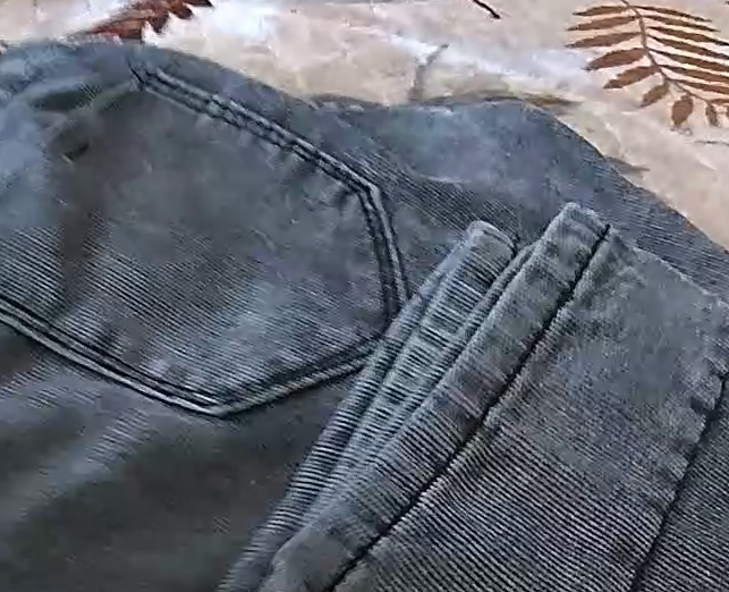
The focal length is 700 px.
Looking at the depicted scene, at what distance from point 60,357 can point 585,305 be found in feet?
0.455

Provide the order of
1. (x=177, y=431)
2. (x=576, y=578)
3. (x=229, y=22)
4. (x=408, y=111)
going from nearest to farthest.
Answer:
(x=576, y=578), (x=177, y=431), (x=408, y=111), (x=229, y=22)

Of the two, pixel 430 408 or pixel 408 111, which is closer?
pixel 430 408

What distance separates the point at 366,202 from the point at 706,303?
10.7 centimetres

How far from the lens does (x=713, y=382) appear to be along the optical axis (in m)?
0.168

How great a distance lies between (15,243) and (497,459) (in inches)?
5.59

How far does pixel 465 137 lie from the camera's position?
0.807 ft

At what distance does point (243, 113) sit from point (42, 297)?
96 millimetres

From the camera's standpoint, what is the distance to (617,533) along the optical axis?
0.470 ft

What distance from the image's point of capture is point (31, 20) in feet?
1.201

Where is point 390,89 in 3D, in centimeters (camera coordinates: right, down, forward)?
(1.4, -9.3, 30.3)

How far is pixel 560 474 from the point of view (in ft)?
0.495

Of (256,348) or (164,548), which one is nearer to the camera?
(164,548)

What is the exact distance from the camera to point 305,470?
0.161m

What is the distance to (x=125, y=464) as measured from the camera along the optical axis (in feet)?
0.505

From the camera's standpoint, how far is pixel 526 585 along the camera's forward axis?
0.442 ft

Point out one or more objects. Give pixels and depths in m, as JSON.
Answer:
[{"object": "jeans", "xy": [363, 369], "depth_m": 0.180}]

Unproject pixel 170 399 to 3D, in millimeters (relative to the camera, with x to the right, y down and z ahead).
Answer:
(-48, 25, 168)
